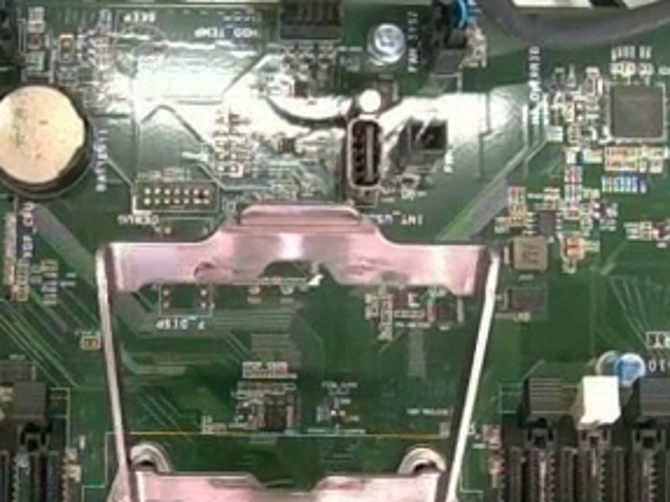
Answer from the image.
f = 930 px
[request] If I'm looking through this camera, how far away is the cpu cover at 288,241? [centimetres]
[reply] It's roughly 18.2 cm from the lens.
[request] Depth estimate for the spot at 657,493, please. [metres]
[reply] Roughly 0.184 m from the viewpoint.
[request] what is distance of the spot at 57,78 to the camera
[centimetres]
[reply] About 19.2 cm.
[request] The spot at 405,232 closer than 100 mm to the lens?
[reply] no
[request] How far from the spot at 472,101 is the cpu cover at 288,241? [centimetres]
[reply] Just about 5.0 cm.
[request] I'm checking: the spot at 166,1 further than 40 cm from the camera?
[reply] no
